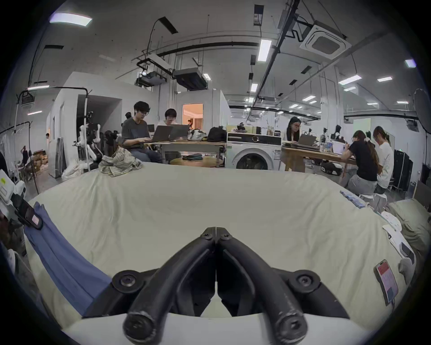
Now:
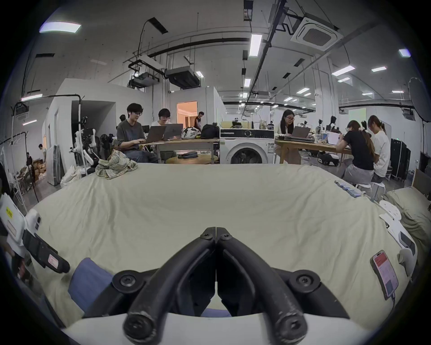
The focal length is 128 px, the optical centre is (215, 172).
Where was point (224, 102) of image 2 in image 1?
[230, 106]
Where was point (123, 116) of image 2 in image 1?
[129, 113]
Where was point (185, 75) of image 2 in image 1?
[192, 77]
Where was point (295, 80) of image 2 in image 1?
[302, 87]
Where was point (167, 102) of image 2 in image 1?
[173, 102]
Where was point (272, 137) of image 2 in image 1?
[279, 143]
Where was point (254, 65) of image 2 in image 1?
[262, 70]
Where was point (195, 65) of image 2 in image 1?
[203, 67]
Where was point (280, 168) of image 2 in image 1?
[287, 176]
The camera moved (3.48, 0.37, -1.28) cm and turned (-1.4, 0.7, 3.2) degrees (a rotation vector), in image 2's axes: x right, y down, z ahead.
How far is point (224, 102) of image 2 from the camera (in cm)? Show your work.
Same point in image 1: (230, 106)
Lens distortion: too large to triangulate
Depth by eye ~ 710.3 cm
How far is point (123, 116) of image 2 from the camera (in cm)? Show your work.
Same point in image 1: (129, 113)
Lens distortion: too large to triangulate
Depth by eye ~ 284.9 cm
